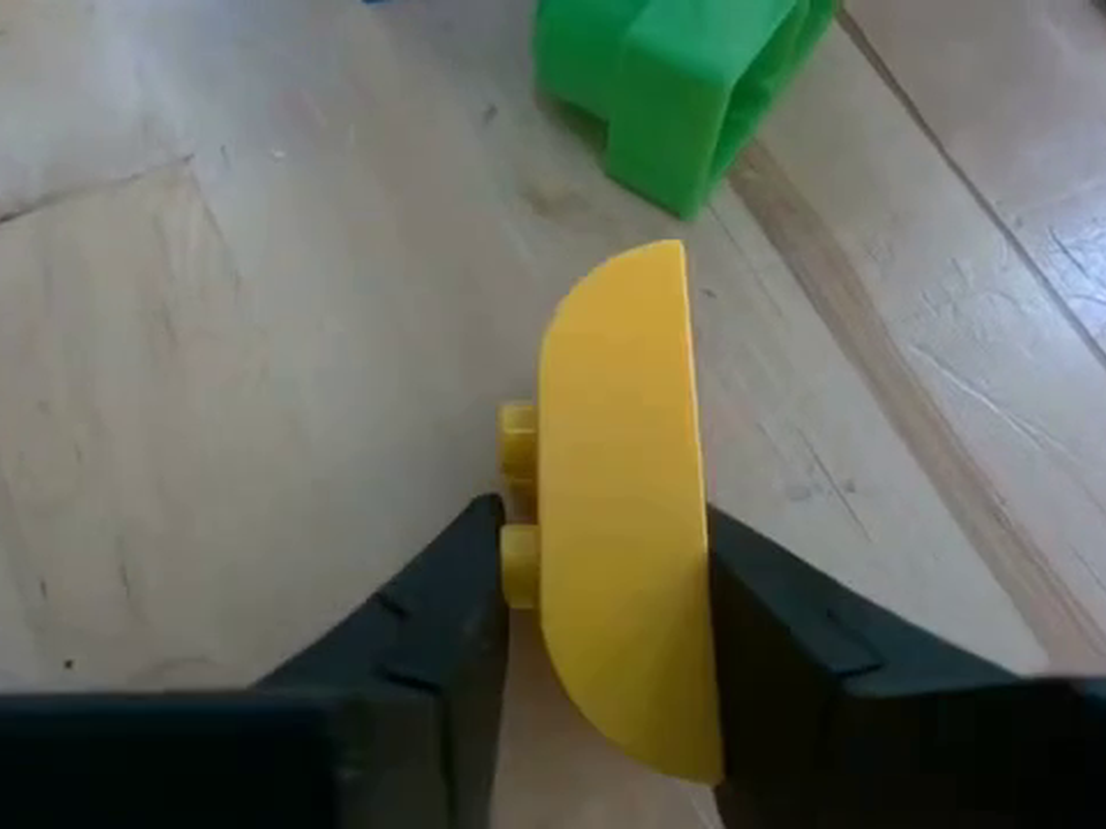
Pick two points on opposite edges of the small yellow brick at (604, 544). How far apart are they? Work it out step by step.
Actual span ~ 5.5 cm
Endpoints: (587, 277), (617, 746)
Span in pixels = sqrt((617 - 587)**2 + (746 - 277)**2) = 470 px
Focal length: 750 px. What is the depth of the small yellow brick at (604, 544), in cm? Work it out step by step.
Distance from the camera = focal length * actual span / span in pixels = 750 * 5.5 / 470 = 8.8 cm
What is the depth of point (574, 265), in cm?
13.2
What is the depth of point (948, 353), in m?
0.13
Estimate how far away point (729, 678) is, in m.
0.08
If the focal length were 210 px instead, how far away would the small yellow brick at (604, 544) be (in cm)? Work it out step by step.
Distance from the camera = focal length * actual span / span in pixels = 210 * 5.5 / 470 = 2.5 cm
